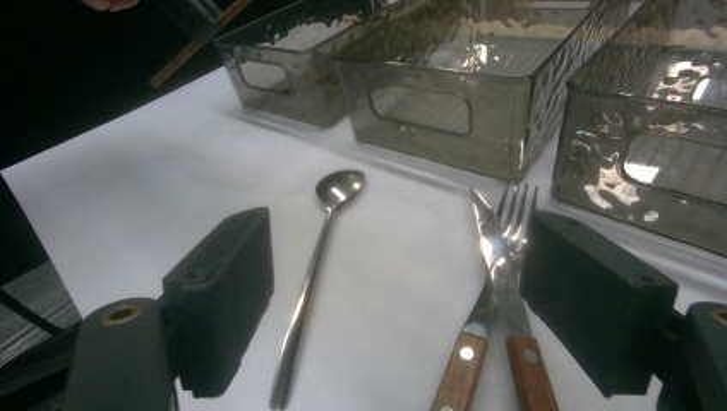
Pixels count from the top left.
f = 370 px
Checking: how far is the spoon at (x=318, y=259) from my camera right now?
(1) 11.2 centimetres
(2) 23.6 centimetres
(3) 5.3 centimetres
(2)
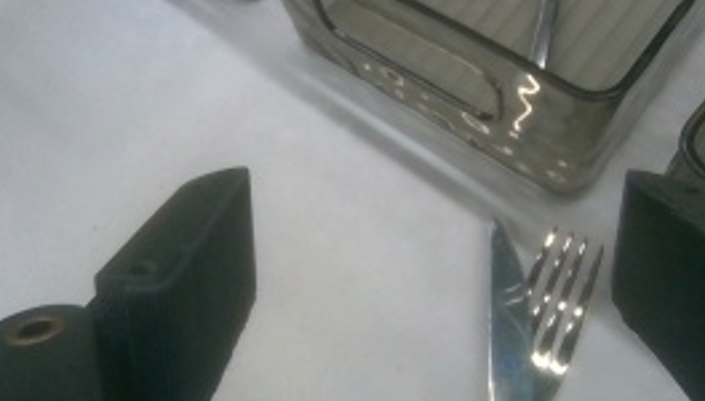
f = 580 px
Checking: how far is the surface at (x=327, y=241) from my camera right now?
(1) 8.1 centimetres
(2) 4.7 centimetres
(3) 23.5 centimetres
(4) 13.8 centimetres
(3)
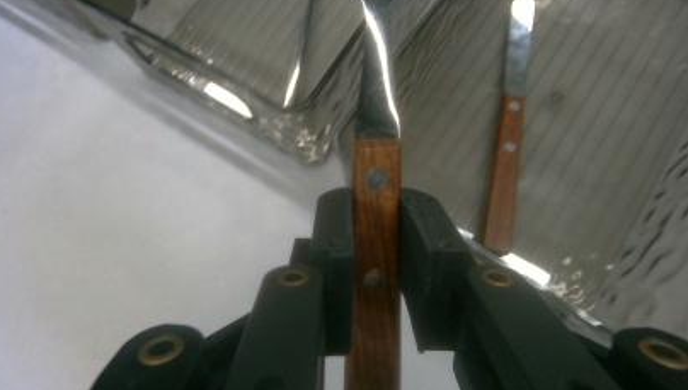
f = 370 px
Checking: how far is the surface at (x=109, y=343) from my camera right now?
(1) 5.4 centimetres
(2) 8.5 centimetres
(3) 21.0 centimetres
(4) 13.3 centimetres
(3)
